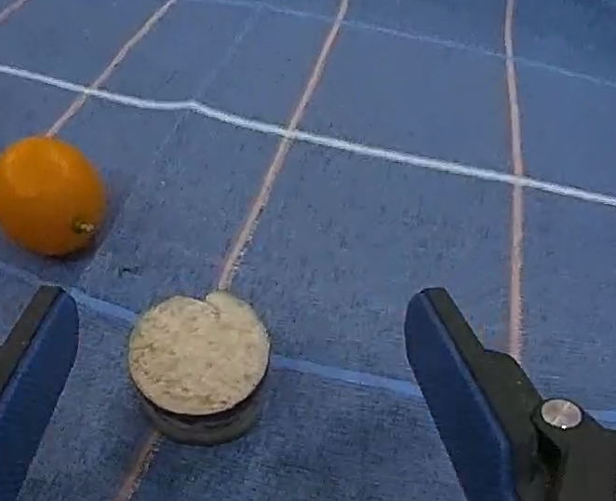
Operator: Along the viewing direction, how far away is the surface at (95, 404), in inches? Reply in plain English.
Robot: The distance between the lens and the surface at (95, 404) is 6 inches.
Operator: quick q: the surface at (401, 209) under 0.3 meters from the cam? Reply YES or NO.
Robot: YES
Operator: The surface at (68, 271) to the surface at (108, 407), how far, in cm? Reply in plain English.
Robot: The straight-line distance between the surface at (68, 271) and the surface at (108, 407) is 5 centimeters.
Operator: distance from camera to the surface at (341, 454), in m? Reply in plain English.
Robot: The distance between the lens and the surface at (341, 454) is 0.14 meters.
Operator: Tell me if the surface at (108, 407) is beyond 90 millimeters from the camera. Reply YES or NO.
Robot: YES
